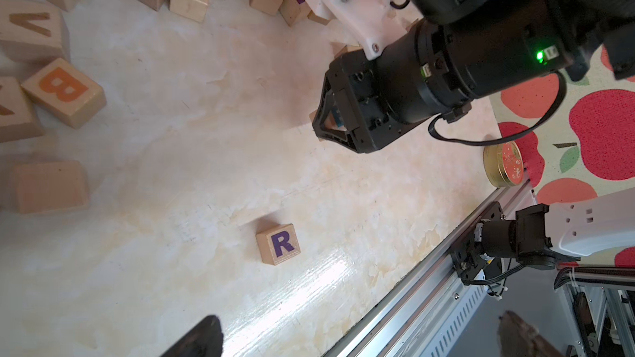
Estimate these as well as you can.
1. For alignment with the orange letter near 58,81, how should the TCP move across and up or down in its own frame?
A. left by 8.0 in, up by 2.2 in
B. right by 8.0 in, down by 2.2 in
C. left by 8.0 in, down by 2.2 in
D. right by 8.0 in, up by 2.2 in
A
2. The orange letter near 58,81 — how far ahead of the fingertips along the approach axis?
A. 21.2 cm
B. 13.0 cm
B
